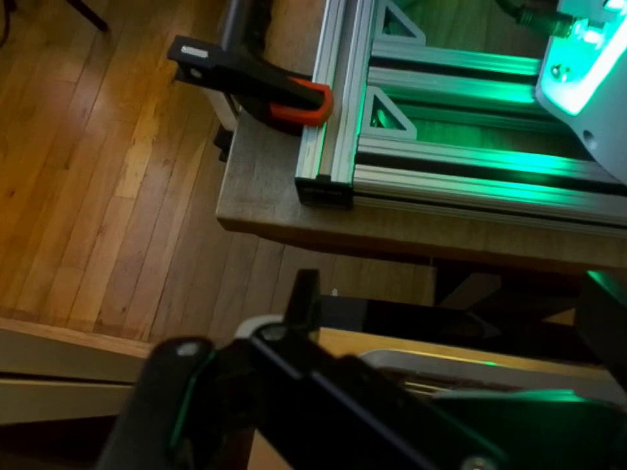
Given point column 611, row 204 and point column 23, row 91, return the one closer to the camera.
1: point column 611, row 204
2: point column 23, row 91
1

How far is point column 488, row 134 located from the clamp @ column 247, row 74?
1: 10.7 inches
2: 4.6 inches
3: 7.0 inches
3

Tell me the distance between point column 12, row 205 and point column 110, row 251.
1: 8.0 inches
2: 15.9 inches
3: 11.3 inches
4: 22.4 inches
3

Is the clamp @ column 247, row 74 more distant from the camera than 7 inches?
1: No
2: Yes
2

